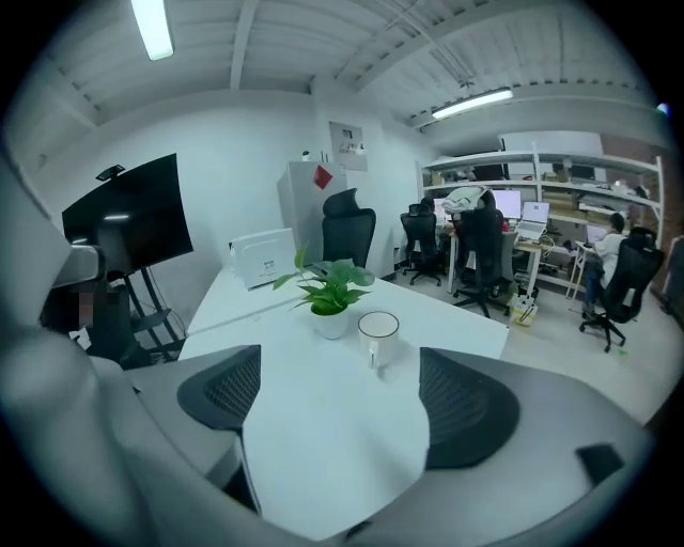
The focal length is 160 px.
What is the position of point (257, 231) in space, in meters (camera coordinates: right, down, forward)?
(-0.788, -0.396, 1.498)

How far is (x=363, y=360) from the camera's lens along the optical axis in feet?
1.037

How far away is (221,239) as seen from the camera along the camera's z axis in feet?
4.389

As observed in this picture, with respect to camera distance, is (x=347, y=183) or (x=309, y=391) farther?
(x=347, y=183)

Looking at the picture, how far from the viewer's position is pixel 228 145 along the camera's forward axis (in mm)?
1144

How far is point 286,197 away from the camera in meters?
1.237

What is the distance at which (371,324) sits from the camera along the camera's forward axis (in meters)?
0.318

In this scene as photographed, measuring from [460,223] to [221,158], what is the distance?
7.454 ft

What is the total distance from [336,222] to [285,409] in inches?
42.29

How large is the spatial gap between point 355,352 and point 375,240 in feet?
6.193

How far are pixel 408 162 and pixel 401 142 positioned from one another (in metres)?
0.367

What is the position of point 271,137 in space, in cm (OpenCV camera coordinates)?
(-65.7, -137.4, 131.4)

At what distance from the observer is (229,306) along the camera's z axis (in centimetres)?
61.3

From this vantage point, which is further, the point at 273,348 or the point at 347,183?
the point at 347,183

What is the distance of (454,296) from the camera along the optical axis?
1680 millimetres

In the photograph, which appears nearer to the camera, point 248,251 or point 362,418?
point 362,418

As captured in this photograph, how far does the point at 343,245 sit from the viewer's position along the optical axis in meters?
1.088

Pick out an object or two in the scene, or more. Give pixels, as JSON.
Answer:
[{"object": "cup", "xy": [376, 334]}]
